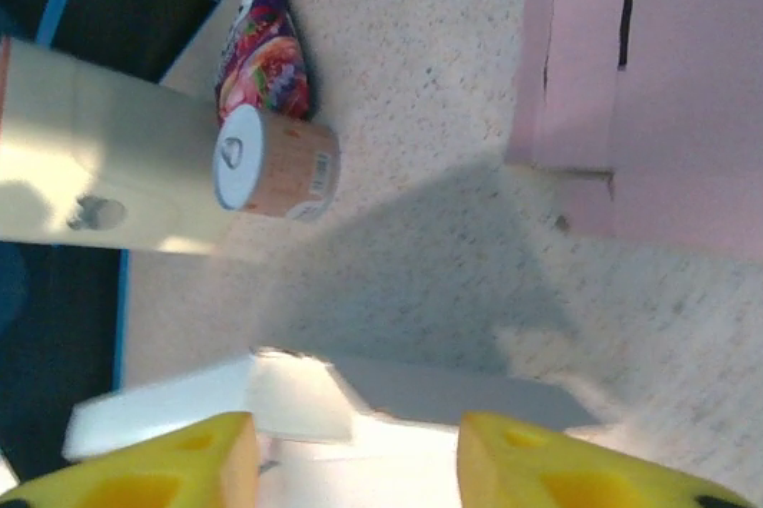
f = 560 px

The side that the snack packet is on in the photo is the left.
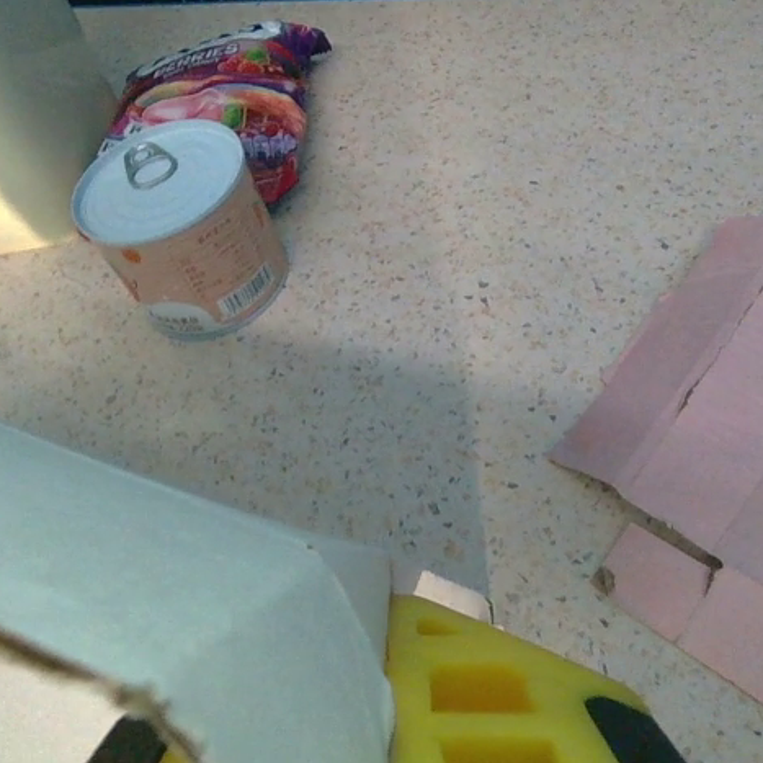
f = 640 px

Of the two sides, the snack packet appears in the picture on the left.
